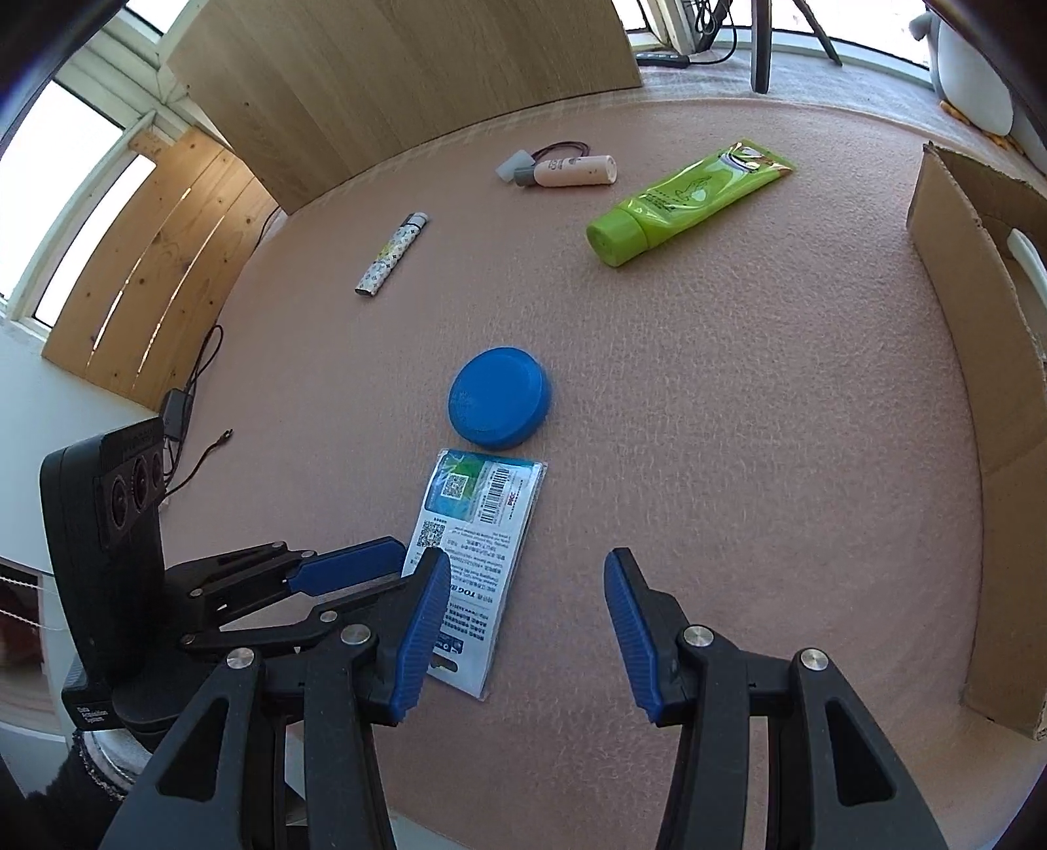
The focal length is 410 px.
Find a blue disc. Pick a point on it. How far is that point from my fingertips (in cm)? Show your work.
Where the fingertips would meet: at (528, 566), depth ≈ 12.9 cm
Blue disc: at (499, 397), depth ≈ 18.3 cm
Forward = object depth − fingertip depth = 18.3 − 12.9 = 5.4 cm
Right of the fingertips ≈ -1.3 cm
Down from the fingertips ≈ -6.3 cm
Distance = √(forward² + right² + down²) = √(5.4² + (-1.3)² + (-6.3)²) = 8.4 cm
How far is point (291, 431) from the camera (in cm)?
27.3
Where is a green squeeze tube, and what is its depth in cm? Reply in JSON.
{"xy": [685, 199], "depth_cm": 17.5}
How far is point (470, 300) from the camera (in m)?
0.231
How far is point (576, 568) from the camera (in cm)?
15.9
